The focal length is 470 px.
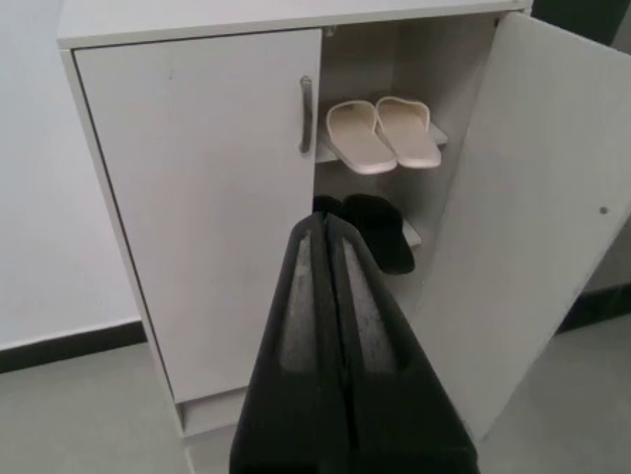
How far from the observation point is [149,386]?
0.93 metres

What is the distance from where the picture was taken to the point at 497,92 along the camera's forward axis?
0.58 meters

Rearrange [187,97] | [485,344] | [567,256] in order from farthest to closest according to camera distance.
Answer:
[485,344] → [567,256] → [187,97]

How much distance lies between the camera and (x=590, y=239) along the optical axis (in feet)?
1.74

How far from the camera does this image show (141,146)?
0.45 m

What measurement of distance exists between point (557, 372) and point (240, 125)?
3.025 feet

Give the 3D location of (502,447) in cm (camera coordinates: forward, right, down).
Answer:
(90.0, 35.7, 40.5)

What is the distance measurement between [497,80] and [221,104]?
1.120 feet

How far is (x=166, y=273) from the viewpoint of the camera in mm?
560

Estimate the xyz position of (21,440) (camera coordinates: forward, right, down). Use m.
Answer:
(0.827, -0.556, 0.385)

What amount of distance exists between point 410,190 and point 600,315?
65.8cm

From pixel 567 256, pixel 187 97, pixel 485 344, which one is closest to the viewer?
pixel 187 97

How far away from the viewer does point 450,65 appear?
646 mm

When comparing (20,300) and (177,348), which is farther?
(20,300)

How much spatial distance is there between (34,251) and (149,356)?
1.085ft

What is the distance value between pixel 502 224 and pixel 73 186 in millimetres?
653

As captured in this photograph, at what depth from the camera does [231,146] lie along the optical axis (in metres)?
0.48

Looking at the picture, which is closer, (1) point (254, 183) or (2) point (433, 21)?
(1) point (254, 183)

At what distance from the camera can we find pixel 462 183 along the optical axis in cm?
68.4

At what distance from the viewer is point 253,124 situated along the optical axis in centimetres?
47.8

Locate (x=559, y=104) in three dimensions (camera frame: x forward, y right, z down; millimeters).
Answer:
(517, 260, -142)

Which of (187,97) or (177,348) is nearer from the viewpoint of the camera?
(187,97)

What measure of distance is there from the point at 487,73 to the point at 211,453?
0.77 meters
